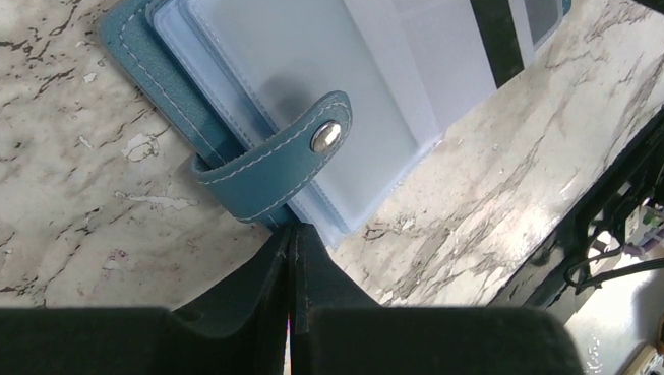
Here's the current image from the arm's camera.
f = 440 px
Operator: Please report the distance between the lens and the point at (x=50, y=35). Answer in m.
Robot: 0.092
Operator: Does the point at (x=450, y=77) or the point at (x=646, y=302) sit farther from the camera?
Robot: point at (x=646, y=302)
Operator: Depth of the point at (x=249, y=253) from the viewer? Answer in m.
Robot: 0.149
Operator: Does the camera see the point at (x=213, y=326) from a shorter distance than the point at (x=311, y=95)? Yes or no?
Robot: yes
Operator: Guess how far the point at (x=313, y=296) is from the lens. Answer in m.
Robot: 0.085
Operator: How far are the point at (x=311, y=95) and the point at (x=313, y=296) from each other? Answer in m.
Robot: 0.062
